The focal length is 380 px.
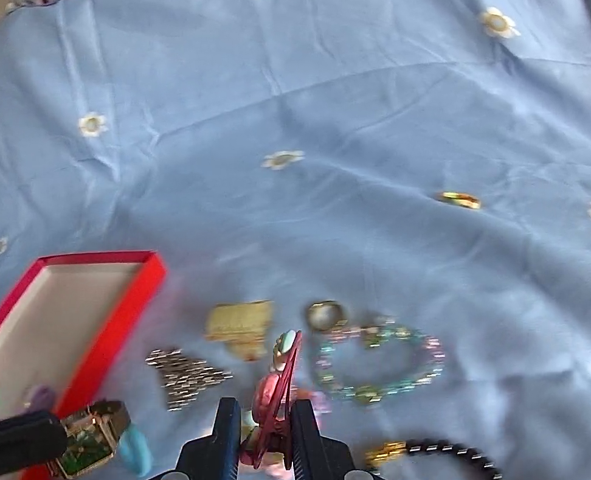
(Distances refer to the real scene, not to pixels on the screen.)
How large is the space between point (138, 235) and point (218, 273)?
0.490 feet

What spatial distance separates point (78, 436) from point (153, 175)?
0.419m

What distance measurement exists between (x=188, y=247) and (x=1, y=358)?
254 millimetres

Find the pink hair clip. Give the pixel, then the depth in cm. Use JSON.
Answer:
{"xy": [275, 411], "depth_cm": 11.7}

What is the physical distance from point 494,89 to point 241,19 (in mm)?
341

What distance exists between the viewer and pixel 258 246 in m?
0.303

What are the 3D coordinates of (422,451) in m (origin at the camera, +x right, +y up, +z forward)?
(0.063, -0.097, 0.150)

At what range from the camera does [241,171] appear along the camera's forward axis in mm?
421

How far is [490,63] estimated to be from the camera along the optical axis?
0.373 metres

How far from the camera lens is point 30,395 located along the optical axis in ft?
0.785

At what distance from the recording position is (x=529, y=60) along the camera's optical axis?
1.140 feet

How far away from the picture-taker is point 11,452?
0.103m

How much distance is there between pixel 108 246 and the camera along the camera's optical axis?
43.0cm

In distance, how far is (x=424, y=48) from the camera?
1.319 feet

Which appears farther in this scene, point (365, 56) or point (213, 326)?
point (365, 56)

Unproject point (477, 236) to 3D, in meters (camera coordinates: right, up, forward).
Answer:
(0.124, 0.007, 0.234)

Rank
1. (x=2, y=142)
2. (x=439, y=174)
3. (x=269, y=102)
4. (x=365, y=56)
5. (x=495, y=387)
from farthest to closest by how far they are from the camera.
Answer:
(x=2, y=142), (x=269, y=102), (x=365, y=56), (x=439, y=174), (x=495, y=387)

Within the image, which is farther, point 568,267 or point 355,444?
point 568,267
